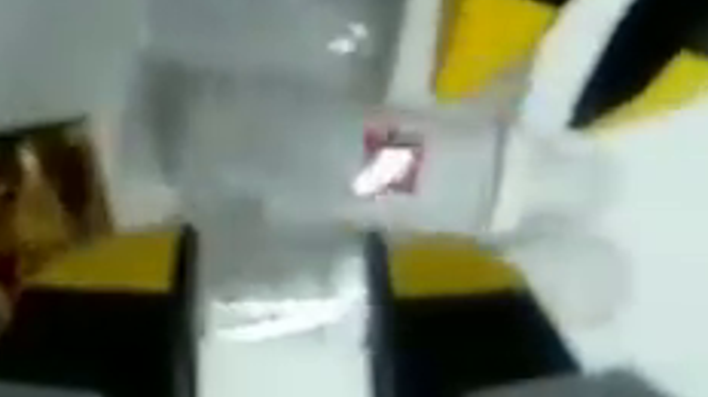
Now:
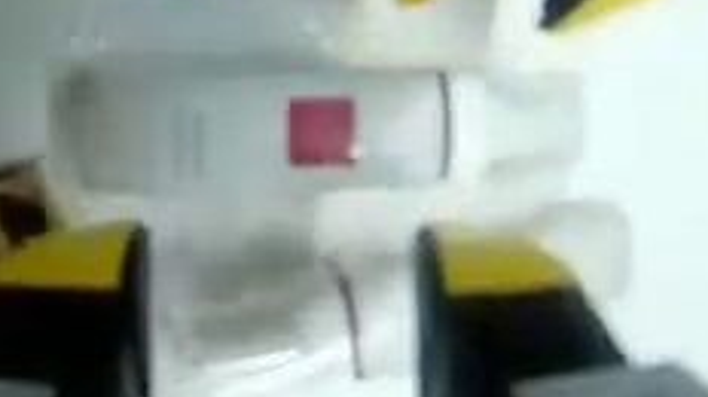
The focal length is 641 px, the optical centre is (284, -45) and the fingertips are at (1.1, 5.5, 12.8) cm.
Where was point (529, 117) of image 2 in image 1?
[567, 172]
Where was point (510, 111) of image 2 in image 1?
[551, 164]
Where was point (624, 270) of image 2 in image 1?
[615, 302]
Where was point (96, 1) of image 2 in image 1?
out of view
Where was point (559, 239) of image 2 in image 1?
[535, 259]
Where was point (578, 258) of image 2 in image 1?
[545, 274]
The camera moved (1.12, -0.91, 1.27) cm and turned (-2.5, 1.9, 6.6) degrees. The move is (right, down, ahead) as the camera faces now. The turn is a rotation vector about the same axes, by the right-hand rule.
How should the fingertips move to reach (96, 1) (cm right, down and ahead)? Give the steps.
Match in image 1: out of view, so can't triangulate
Depth ≈ 15.7 cm
Right of the camera ≈ -4.8 cm
Down from the camera ≈ 1.2 cm
From the fingertips = (right, down, depth) − fingertips = (-4.8, 1.2, 15.7) − (1.1, 5.5, 12.8) = (-5.9, -4.3, 2.9) cm
Between the fingers? no
